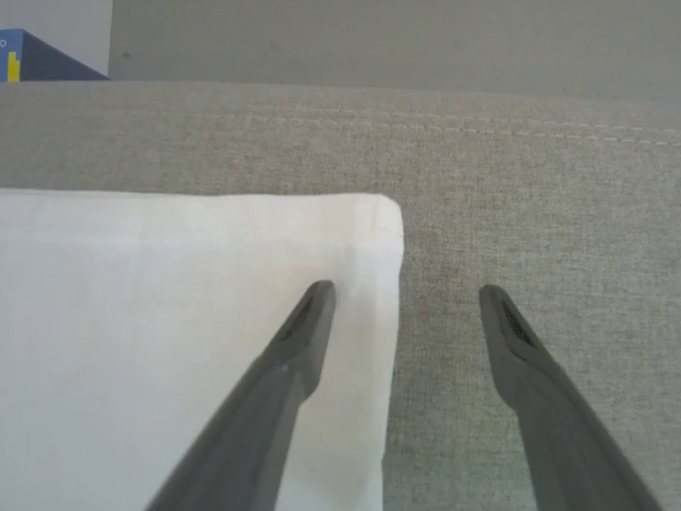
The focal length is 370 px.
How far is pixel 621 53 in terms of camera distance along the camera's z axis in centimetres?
42.1

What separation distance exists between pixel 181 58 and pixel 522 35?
47.0cm

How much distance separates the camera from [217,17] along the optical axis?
1.738 feet

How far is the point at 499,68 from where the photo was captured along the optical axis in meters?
0.45

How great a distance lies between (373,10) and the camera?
0.48 meters

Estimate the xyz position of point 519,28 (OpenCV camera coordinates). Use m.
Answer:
(0.234, -0.299, 0.446)

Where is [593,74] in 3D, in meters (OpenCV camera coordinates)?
(0.329, -0.238, 0.429)

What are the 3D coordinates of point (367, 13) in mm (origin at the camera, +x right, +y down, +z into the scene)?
(36, -325, 485)

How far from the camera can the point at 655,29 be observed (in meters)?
0.41

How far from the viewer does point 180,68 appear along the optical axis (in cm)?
54.3

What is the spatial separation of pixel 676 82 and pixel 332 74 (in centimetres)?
45.9

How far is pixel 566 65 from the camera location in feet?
1.43

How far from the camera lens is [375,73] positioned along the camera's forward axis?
1.596 ft

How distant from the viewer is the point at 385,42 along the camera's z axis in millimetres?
485
